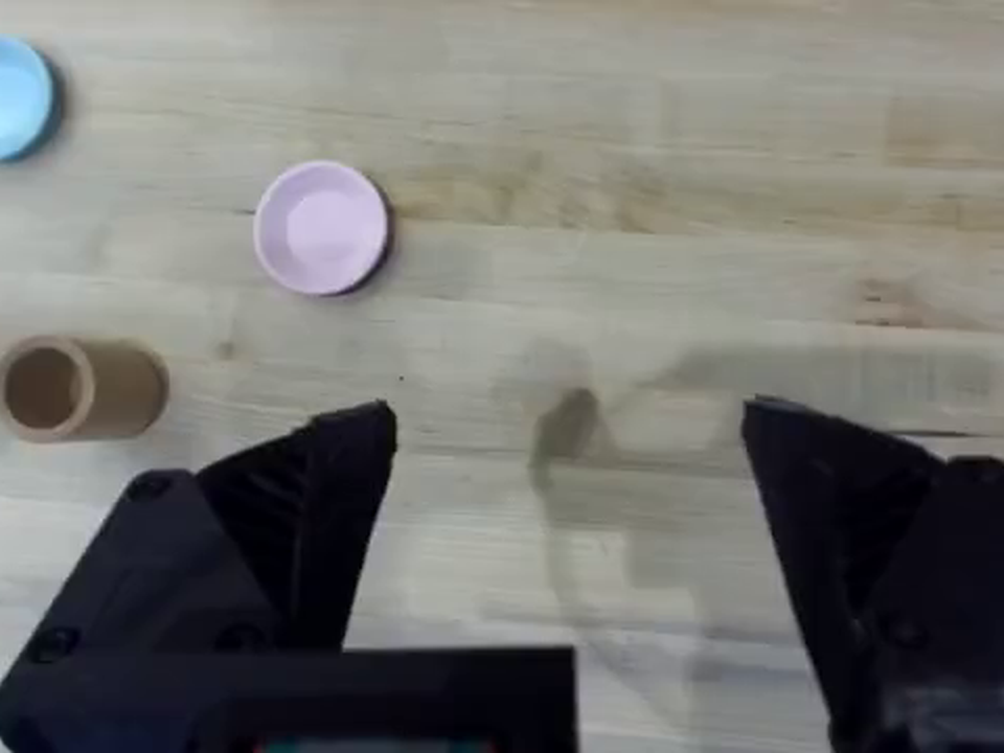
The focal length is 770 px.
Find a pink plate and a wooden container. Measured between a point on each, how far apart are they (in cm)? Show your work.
Pink plate: pixel (321, 226), depth ≈ 45.4 cm
Wooden container: pixel (80, 392), depth ≈ 44.3 cm
Difference in the image plane ≈ 16.8 cm
Depth difference = 45.4 - 44.3 = 1.1 cm
Straight-line distance = √(difference in the image plane² + depth difference²) = √(16.8² + 1.1²) = 16.8 cm
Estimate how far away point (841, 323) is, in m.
0.430
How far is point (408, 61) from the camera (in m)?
0.461
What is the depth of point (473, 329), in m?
0.446
